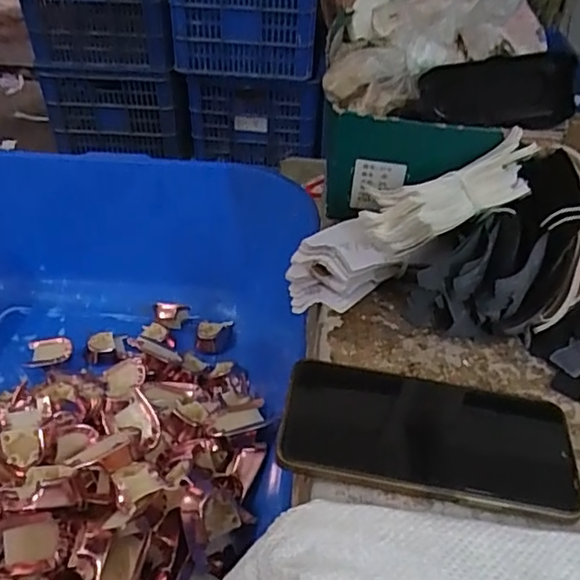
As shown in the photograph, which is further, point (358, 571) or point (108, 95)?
point (108, 95)

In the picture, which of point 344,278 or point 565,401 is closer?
point 565,401

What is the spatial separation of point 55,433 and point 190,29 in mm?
1557

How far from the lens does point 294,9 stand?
5.975 feet

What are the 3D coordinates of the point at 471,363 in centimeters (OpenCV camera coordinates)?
(12.2, 5.0, 40.0)

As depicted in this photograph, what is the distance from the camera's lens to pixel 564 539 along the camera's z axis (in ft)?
0.99

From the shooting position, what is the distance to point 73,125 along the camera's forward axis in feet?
6.38

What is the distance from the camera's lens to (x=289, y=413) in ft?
1.12

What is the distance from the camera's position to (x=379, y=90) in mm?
474

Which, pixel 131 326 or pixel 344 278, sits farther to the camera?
pixel 131 326

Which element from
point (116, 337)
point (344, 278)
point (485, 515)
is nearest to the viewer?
point (485, 515)

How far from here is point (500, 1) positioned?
424 mm

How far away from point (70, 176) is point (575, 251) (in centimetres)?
60.4

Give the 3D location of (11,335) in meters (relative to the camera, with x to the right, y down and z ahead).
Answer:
(-0.346, 0.056, 0.742)

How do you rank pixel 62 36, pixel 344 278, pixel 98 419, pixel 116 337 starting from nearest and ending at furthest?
pixel 344 278
pixel 98 419
pixel 116 337
pixel 62 36

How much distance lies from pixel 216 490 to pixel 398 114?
31.6 cm

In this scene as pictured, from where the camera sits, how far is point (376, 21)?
556 mm

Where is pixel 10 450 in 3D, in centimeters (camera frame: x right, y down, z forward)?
(-20.6, 11.9, 43.9)

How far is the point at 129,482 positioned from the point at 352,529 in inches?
7.52

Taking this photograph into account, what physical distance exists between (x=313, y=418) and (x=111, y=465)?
18.0 cm

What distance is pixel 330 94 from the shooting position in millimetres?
472

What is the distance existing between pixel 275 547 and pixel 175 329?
481 mm

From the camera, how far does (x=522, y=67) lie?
460 millimetres
